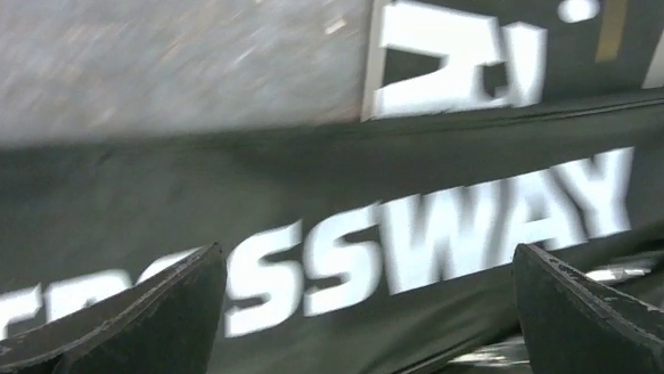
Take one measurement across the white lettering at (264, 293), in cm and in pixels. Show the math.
Physical size ≈ 5.0 cm
Edge pixels: (264, 232), (264, 328)
Size in the image = 328 − 232 = 96 px
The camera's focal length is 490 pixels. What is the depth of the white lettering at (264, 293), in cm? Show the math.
Distance = focal length × physical size / size in the image = 490 × 5.0 / 96 = 25.5 cm
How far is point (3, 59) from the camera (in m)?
0.29
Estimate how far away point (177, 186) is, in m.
0.25
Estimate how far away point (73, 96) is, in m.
0.29
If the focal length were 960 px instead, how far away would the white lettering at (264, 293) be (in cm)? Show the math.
Distance = focal length × physical size / size in the image = 960 × 5.0 / 96 = 50.0 cm
